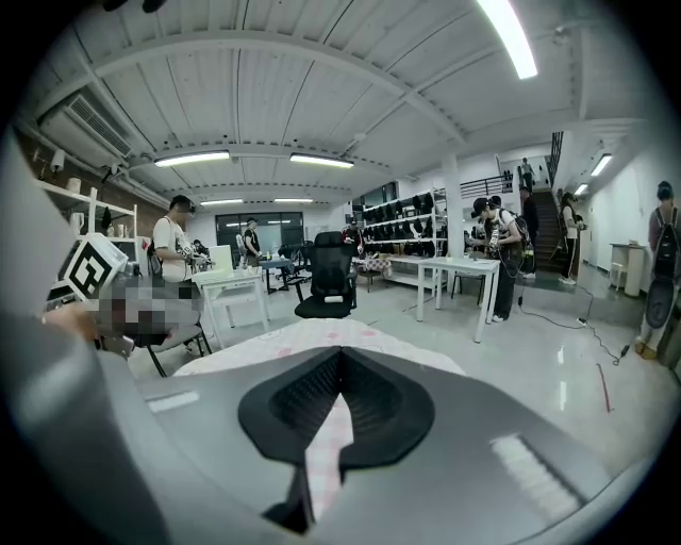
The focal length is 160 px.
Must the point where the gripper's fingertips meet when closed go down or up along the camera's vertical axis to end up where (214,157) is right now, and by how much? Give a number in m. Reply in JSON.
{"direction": "up", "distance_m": 1.730}

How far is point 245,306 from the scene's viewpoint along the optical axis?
276.0 centimetres

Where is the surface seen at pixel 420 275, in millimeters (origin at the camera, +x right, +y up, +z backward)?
(907, -68, -1749)

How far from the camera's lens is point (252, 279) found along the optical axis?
4.545 ft

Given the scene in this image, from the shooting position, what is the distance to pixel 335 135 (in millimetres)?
2243

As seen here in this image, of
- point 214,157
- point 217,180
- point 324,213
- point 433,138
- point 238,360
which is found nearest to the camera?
point 238,360

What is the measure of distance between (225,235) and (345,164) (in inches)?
179.31

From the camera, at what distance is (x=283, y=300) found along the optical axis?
303.8 cm

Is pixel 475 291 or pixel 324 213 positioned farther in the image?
pixel 324 213

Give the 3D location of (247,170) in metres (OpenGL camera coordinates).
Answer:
(-2.165, 2.251, -3.037)

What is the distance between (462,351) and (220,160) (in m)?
4.70

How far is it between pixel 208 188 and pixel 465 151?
19.634 feet

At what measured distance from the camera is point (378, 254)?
11.125 ft

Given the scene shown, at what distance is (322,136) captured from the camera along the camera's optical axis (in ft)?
7.38

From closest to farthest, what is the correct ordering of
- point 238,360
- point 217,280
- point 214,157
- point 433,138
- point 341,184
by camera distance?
point 238,360 < point 217,280 < point 214,157 < point 433,138 < point 341,184

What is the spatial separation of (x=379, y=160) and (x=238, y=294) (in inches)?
146.66

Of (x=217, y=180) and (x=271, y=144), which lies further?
(x=217, y=180)

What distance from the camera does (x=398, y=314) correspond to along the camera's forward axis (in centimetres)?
211.7

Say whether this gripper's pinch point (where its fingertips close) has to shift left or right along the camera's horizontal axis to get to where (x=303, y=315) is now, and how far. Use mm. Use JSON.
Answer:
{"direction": "left", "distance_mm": 319}

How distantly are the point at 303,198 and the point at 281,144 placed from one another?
7.818 ft

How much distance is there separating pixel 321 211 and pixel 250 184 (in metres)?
2.39

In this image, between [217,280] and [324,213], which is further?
[324,213]

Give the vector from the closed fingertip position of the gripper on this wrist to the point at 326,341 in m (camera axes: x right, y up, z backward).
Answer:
(-0.041, -0.163, -0.353)

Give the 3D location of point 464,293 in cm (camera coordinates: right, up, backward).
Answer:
(226.7, -44.6, -255.5)

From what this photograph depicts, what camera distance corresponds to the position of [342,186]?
4.76 meters

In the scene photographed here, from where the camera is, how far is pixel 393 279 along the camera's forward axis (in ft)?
11.29

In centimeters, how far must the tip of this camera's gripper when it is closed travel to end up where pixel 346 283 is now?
161.5
